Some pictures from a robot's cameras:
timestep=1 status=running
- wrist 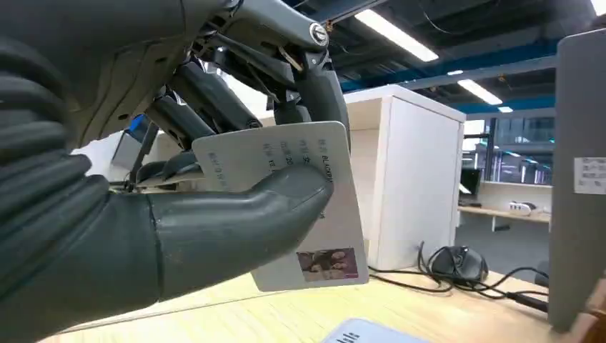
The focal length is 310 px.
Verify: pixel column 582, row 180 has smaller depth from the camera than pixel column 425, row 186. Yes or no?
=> yes
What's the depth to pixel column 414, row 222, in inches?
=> 15.9 inches, roughly.
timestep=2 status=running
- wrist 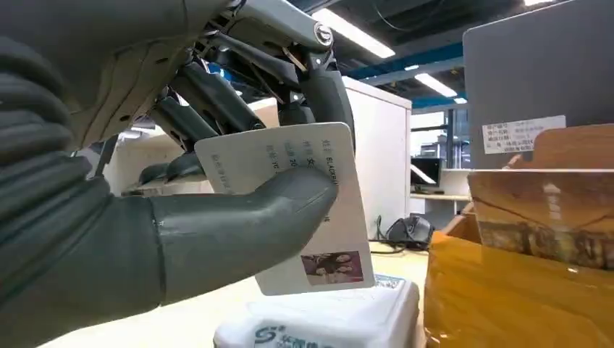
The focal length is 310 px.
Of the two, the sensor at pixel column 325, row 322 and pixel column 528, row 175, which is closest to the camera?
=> The nearer one is pixel column 528, row 175.
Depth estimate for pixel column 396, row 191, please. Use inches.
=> That's 19.7 inches.
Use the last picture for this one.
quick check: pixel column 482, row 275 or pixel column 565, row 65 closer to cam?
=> Pixel column 482, row 275 is closer to the camera.
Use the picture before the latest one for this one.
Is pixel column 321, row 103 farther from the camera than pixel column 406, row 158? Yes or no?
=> no
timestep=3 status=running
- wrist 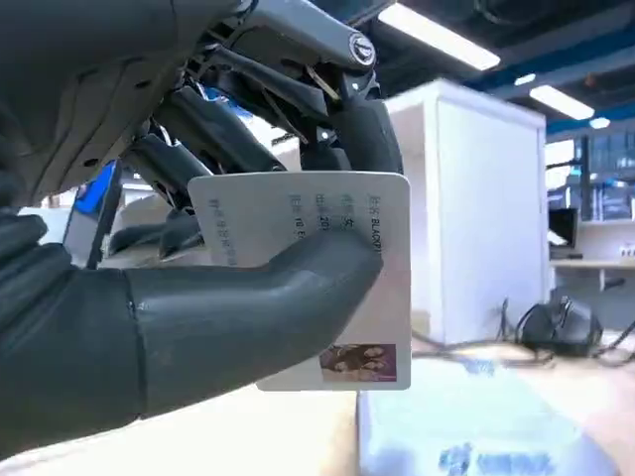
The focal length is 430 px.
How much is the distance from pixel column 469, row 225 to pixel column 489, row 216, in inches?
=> The distance is about 1.1 inches.
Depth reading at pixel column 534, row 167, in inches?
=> About 16.6 inches from the camera.
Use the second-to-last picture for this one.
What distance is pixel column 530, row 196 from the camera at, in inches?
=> Pixel column 530, row 196 sits about 4.3 inches away.
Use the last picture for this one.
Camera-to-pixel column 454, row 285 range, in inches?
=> About 14.0 inches.
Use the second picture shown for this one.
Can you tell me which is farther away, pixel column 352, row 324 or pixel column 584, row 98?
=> I'd go with pixel column 584, row 98.
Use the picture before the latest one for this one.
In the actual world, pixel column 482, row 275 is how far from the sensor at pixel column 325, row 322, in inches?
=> Roughly 2.9 inches.
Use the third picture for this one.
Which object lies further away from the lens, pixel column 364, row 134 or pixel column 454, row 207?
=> My answer is pixel column 454, row 207.
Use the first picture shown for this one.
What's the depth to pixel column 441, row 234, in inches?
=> 17.2 inches from the camera.
